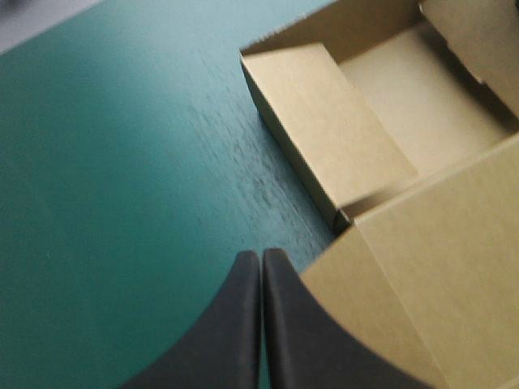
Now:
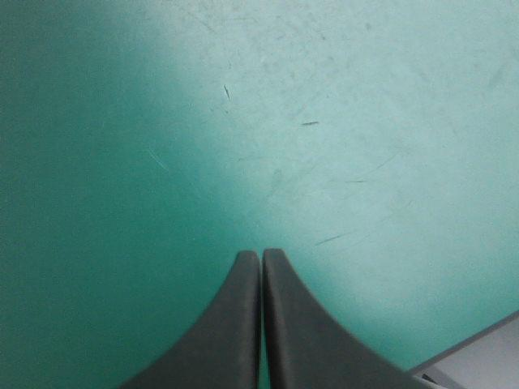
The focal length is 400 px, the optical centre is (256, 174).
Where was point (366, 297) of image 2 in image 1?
out of view
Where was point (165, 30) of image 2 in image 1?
hidden
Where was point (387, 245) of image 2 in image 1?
out of view
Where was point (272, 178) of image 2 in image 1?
out of view
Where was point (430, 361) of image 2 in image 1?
out of view
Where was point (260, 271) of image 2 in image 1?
on the gripper
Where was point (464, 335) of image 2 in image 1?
out of view
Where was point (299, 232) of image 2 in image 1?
out of view
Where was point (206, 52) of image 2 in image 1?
hidden
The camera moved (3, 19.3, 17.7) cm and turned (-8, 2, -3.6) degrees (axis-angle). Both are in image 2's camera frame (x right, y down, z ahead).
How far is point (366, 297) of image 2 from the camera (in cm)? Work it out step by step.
In image 1: out of view, so can't triangulate
Estimated depth ≈ 19.1 cm
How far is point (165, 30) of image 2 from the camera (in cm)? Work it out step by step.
In image 1: hidden, so can't triangulate
Estimated depth ≈ 23.5 cm
